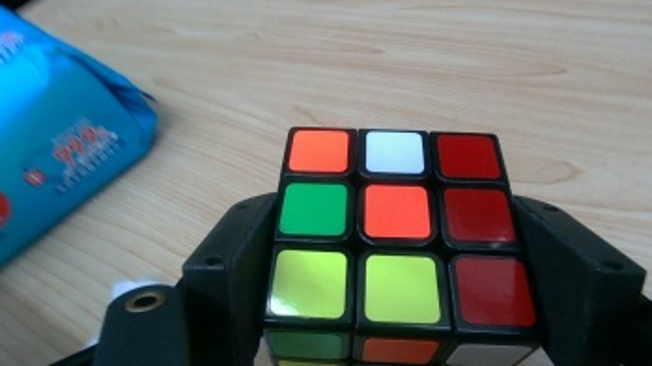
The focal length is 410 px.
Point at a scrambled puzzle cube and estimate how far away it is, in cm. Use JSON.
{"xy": [402, 320], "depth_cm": 7.6}
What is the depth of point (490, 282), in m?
0.08
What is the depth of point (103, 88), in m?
0.19
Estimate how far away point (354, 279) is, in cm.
8.2
